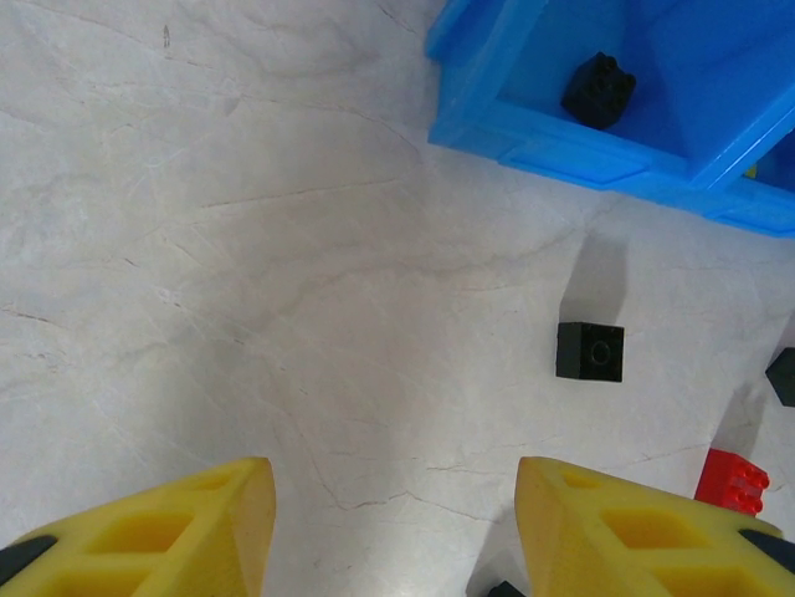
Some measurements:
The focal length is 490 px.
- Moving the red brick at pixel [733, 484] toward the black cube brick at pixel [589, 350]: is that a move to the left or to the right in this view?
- Left
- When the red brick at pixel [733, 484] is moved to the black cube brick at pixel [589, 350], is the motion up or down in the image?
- Up
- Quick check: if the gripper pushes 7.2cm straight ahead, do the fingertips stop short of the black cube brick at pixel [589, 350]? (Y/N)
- Y
